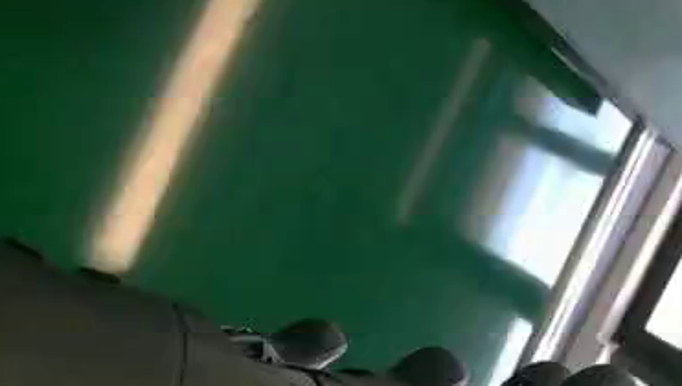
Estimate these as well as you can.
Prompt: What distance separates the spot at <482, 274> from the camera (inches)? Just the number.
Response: 25.6

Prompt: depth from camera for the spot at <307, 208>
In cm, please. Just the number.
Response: 46.5

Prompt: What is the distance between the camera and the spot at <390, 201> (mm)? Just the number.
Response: 519

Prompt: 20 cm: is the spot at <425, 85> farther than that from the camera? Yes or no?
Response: Yes.

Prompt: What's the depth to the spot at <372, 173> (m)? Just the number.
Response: 0.492

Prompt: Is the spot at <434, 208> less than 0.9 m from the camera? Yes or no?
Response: Yes.

